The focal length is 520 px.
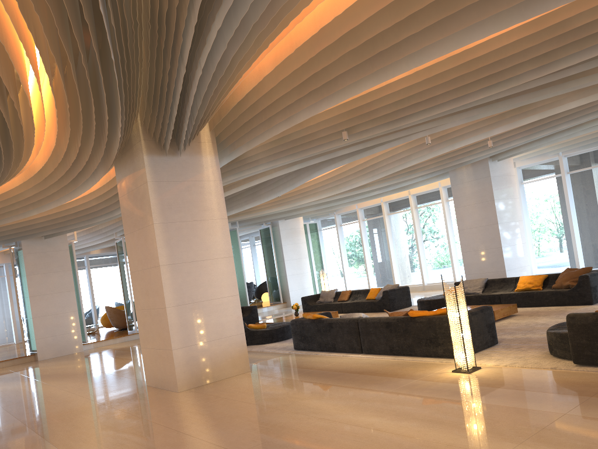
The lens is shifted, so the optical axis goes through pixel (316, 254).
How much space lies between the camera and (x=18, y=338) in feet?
70.2

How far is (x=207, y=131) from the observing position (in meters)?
8.35

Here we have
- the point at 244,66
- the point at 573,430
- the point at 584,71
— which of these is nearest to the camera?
the point at 573,430

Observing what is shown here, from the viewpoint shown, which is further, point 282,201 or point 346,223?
point 346,223

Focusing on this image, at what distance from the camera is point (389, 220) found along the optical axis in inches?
782

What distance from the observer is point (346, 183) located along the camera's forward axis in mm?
14505

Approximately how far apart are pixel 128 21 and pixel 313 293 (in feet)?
55.3

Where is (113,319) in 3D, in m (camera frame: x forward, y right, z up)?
(19.12, -7.53, -2.40)

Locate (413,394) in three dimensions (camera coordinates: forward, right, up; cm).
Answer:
(558, 104, -151)

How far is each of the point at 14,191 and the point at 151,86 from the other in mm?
5956

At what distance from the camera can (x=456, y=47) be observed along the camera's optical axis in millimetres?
5300

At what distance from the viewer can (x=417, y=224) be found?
1873 cm

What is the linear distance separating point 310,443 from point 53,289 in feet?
43.9

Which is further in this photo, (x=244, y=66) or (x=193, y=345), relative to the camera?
(x=193, y=345)

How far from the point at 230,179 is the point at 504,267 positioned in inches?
295

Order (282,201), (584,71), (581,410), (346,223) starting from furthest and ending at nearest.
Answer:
(346,223) > (282,201) > (584,71) > (581,410)

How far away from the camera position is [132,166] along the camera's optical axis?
8008 millimetres

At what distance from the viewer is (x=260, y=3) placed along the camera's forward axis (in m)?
4.27

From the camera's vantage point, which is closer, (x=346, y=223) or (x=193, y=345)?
(x=193, y=345)

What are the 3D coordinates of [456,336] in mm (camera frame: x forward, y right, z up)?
(6242, 1681, -987)

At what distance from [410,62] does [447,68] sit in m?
1.43

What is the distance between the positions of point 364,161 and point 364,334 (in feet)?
18.6

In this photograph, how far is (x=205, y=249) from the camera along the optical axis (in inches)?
319
